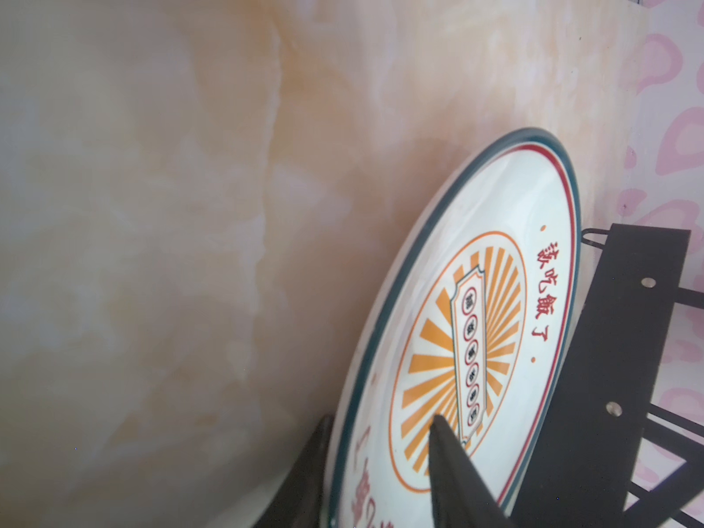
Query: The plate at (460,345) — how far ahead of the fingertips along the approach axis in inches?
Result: ~1.5 inches.
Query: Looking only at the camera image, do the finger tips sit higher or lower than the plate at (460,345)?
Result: Lower.
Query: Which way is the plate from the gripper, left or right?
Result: Right.
